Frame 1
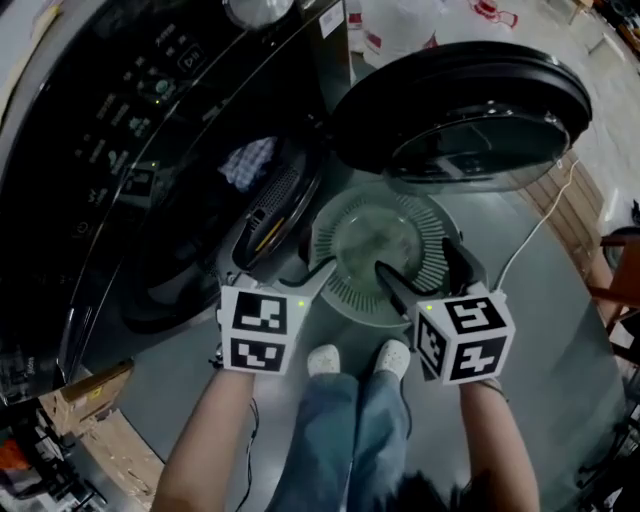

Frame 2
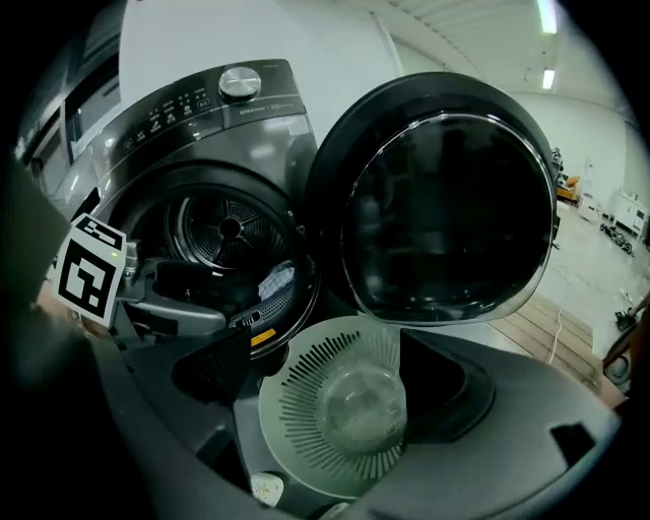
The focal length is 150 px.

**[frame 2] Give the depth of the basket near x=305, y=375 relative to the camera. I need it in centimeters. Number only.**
36.3

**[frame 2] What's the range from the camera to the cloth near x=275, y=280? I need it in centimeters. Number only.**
47.9

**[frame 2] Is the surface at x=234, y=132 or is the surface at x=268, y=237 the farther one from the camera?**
surface at x=268, y=237

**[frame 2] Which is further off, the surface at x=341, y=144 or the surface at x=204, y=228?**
surface at x=204, y=228

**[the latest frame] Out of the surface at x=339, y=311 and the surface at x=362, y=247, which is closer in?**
surface at x=362, y=247

